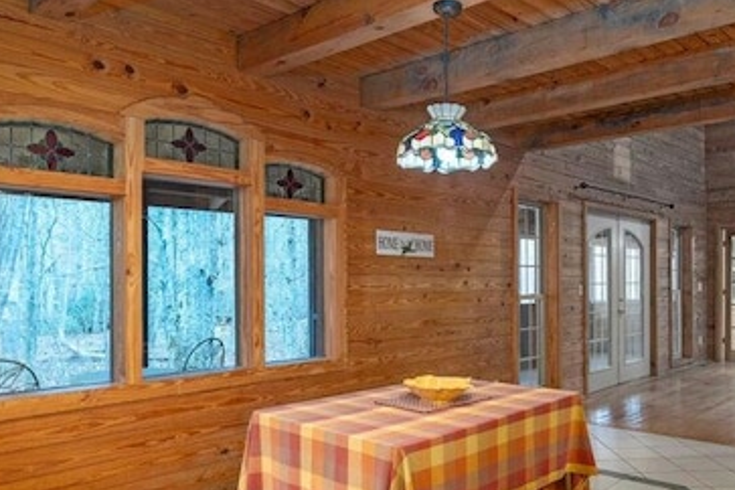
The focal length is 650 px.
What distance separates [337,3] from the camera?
323cm

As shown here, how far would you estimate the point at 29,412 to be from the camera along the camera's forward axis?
10.1 ft

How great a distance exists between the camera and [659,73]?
387 centimetres

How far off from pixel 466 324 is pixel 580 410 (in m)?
2.38

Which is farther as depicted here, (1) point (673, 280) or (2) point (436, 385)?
(1) point (673, 280)

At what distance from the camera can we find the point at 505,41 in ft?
12.0

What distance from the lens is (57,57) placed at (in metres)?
3.28

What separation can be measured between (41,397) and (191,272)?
3.33 feet

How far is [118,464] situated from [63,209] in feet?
4.21

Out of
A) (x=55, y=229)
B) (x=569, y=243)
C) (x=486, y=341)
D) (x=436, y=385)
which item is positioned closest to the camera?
(x=436, y=385)

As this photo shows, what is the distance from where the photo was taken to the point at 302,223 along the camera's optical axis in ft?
14.2

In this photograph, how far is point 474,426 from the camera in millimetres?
2332

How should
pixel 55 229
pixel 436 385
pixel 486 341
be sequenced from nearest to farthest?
pixel 436 385
pixel 55 229
pixel 486 341

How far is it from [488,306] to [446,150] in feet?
9.63

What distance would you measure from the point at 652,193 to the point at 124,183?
6.63 m

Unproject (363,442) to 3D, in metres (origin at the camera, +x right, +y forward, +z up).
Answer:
(-0.01, 2.13, -0.66)

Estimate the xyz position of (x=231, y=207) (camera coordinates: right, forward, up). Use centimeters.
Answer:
(-77, 395, 21)

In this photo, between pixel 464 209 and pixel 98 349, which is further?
pixel 464 209

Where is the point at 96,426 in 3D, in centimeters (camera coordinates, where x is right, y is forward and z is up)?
(-129, 327, -88)

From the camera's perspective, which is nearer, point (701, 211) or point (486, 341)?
point (486, 341)

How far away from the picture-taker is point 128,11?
3.49m

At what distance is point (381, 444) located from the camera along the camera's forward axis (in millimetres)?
2087

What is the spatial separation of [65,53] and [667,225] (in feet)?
24.2
